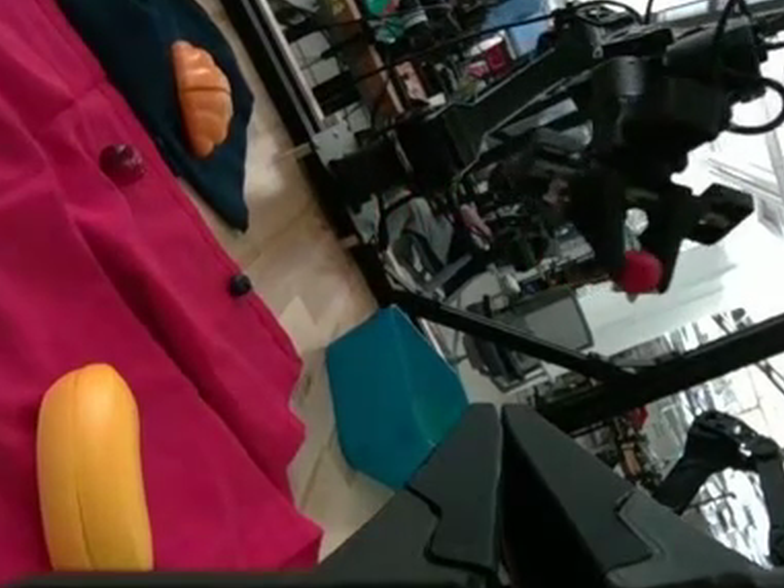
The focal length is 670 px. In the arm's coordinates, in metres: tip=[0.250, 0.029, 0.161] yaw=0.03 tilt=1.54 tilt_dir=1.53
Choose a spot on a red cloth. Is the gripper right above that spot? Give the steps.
Red cloth: pixel (36, 272)
Spot straight below the gripper: left of the picture
Gap right in the picture ≈ -0.049 m (measured in the arm's xy plane; from this camera angle, the point appears right of the landing spot)
Gap up in the picture ≈ 0.163 m
Picture right, in the arm's axes = (cos(yaw), sin(yaw)) = (cos(0.03), sin(0.03)) = (1.000, 0.030)
Picture up, in the arm's axes = (-sin(yaw), cos(yaw)) = (-0.030, 1.000)
Move = gap right × picture right + gap up × picture up = -0.049 × (1.000, 0.030) + 0.163 × (-0.030, 1.000) = (-0.054, 0.162) m
Target = tip + move = (0.250, 0.029) + (-0.054, 0.162) = (0.196, 0.191) m
Distance to move = √((-0.054)² + 0.162²) = 0.171 m
Lined up (within 0.02 m)? 0.171 ≥ 0.02, so no
